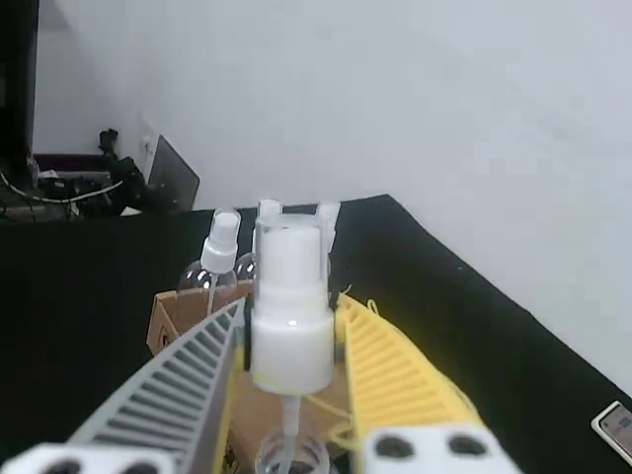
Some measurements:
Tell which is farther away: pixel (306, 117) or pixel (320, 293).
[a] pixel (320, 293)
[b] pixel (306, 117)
[b] pixel (306, 117)
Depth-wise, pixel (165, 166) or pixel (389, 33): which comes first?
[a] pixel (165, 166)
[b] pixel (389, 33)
[b] pixel (389, 33)
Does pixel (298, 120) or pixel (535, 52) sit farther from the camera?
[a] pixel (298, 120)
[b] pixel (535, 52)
[a] pixel (298, 120)
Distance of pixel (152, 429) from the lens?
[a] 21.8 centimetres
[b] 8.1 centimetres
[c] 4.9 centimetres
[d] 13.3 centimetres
[b] 8.1 centimetres
